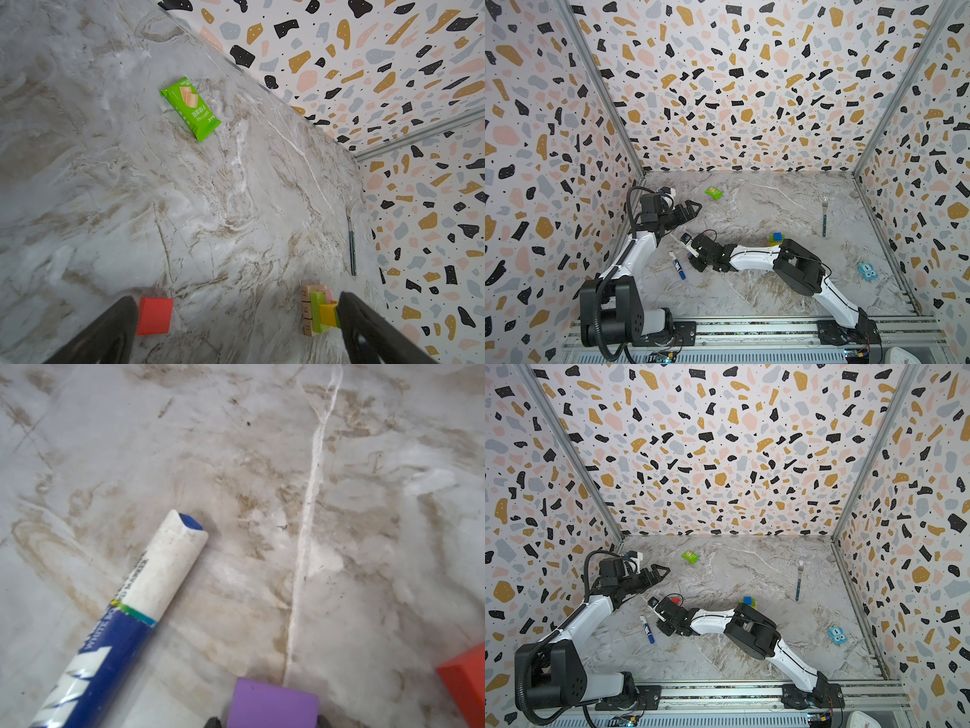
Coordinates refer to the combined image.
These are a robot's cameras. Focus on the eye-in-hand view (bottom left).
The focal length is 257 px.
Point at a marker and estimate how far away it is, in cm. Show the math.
Pixel: (97, 674)
Edges: (73, 657), (116, 686)
Size in the image = sqrt((116 - 73)**2 + (686 - 657)**2) = 52 px
True size ~ 1.8 cm
Distance from the camera = focal length * true size / size in the image = 257 * 1.8 / 52 = 8.9 cm
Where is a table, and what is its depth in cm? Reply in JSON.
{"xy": [382, 477], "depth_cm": 13.9}
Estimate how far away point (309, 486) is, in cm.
13.8
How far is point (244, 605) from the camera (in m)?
0.116
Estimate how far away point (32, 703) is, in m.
0.104
